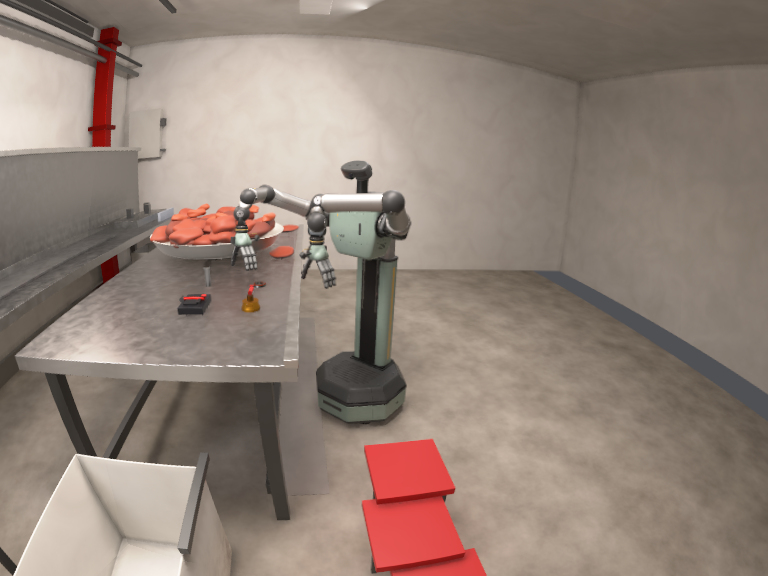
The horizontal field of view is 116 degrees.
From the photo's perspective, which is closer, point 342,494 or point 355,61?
point 342,494

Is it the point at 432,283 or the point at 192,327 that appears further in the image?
the point at 432,283

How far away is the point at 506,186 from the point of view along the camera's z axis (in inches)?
202.88

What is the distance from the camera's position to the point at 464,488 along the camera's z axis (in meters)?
1.662

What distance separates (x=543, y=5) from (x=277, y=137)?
3.380m

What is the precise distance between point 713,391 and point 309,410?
10.992 feet

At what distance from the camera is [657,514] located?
52.71 inches

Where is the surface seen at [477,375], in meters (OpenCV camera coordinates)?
(0.694, 0.649, 2.705)

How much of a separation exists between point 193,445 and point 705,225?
4928 millimetres

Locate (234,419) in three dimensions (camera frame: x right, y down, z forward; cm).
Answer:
(-88.8, 78.1, 203.9)

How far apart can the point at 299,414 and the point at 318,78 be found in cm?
396.5

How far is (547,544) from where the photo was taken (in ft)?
4.261

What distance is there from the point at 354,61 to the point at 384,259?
11.471 ft

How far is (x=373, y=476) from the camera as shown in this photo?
1.317 metres

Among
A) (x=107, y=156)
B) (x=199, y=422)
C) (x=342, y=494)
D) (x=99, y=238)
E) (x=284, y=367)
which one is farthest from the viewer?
(x=107, y=156)

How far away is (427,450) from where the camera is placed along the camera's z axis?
1.471m

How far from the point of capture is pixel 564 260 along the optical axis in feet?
18.581

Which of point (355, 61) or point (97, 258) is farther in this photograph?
point (355, 61)

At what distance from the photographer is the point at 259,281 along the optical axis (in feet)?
5.913

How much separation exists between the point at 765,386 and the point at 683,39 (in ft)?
11.157

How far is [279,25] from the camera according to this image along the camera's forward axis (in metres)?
3.584

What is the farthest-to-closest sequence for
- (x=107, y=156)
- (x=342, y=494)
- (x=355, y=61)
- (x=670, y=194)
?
1. (x=355, y=61)
2. (x=670, y=194)
3. (x=107, y=156)
4. (x=342, y=494)

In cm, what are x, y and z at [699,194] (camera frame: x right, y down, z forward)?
(345.9, -102.5, 305.4)
